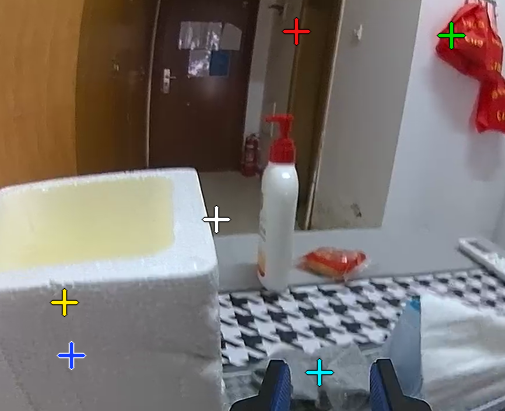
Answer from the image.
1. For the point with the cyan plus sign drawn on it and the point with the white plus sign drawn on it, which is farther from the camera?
the point with the white plus sign drawn on it
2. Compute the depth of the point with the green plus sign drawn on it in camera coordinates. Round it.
1.2 m
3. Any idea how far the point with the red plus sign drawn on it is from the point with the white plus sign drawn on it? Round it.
1.6 m
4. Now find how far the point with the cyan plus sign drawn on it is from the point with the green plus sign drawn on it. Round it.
1.4 m
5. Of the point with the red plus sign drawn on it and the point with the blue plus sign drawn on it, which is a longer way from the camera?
the point with the red plus sign drawn on it
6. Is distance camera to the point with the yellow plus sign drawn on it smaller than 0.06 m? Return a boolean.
false
